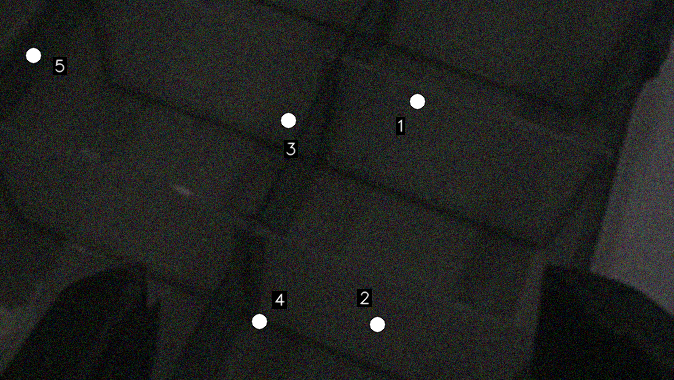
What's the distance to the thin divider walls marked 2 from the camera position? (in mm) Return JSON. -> {"result_mm": 164}
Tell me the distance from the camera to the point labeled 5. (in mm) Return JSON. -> {"result_mm": 177}
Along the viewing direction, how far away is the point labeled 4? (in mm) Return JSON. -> {"result_mm": 184}
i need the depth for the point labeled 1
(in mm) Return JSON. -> {"result_mm": 181}
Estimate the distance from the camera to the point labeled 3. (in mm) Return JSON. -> {"result_mm": 203}
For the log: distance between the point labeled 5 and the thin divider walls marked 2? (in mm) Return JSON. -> {"result_mm": 99}
